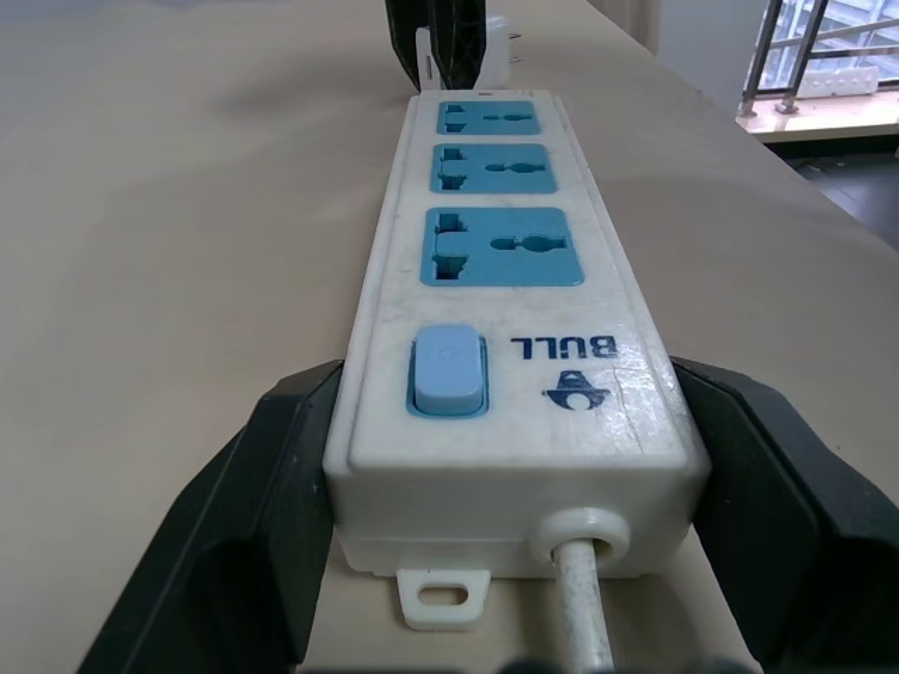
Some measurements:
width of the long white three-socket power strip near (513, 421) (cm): 5.8
